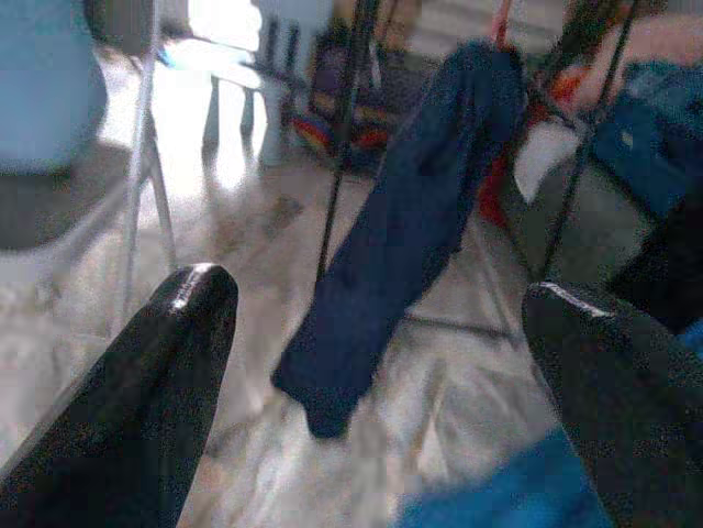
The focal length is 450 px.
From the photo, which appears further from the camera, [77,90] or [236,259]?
[236,259]

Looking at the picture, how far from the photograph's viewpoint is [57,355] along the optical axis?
2.853 ft

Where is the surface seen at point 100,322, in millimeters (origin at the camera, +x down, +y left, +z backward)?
(121, 539, -943)

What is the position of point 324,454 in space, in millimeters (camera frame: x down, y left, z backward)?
(358, 56, -841)

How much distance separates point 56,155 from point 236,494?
604 millimetres

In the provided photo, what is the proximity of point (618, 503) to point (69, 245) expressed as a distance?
648mm

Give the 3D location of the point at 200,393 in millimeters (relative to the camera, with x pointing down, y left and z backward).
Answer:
(23, 28, -80)

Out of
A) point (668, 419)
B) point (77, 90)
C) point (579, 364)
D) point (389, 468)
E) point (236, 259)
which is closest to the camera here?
point (668, 419)

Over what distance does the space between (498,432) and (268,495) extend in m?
0.50

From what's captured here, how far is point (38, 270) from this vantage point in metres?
0.54

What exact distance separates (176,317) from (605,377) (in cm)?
7.2

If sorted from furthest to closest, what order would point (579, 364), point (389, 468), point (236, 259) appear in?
point (236, 259), point (389, 468), point (579, 364)

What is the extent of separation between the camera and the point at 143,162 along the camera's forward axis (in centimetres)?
70.2

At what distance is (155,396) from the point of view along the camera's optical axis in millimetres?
63

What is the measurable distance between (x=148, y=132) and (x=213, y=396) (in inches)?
28.37

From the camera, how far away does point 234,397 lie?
88.8 cm

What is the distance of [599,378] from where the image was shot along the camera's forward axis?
0.07 meters

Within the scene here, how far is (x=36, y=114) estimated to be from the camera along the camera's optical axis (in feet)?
1.97

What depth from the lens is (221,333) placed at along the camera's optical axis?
0.09 m

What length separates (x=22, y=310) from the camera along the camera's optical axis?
92.5 cm

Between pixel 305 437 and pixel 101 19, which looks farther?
pixel 305 437

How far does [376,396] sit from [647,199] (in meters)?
0.71
